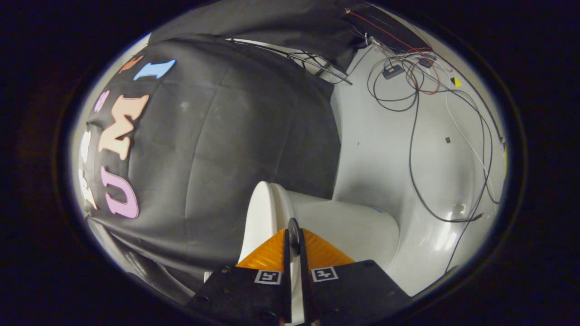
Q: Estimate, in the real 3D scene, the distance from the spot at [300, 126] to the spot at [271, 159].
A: 20.7 cm.
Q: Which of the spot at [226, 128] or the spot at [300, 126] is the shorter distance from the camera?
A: The spot at [226, 128].
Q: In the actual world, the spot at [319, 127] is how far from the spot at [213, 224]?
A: 70.7 cm.
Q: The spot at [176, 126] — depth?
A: 44.6 cm.
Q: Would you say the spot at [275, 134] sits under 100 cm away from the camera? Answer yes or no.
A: Yes.
